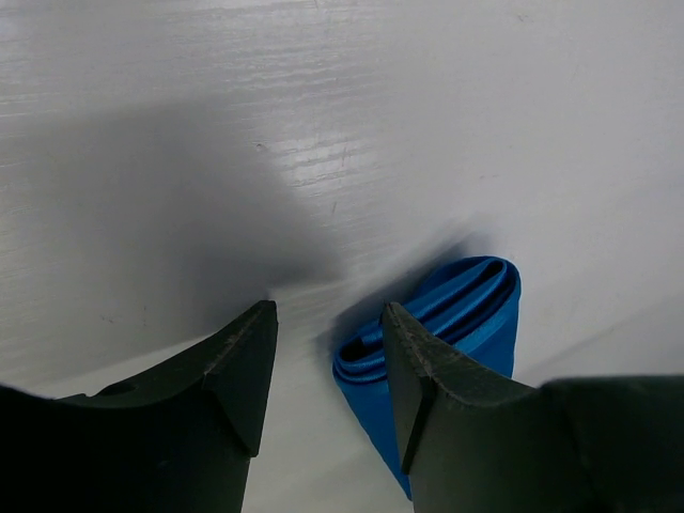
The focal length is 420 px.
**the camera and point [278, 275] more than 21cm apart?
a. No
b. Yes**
a

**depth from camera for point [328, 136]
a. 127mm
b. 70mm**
a

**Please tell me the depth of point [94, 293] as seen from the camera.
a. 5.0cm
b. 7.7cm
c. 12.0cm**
c

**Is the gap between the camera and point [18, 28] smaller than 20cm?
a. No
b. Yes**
b

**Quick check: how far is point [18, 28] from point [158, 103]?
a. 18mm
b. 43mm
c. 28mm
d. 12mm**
c

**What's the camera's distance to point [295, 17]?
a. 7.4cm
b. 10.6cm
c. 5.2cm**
b

